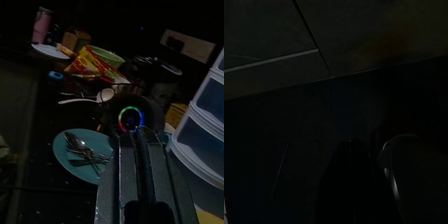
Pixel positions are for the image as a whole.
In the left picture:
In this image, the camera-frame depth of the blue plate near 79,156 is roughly 0.55 m.
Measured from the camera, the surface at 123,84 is 0.87 m away.
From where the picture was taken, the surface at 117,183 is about 0.08 m away.
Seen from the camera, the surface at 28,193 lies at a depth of 0.43 m.
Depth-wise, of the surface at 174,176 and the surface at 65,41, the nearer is the surface at 174,176.
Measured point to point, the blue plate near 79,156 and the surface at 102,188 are 0.49 m apart.
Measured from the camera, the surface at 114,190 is 0.07 m away.
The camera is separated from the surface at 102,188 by 0.08 m.
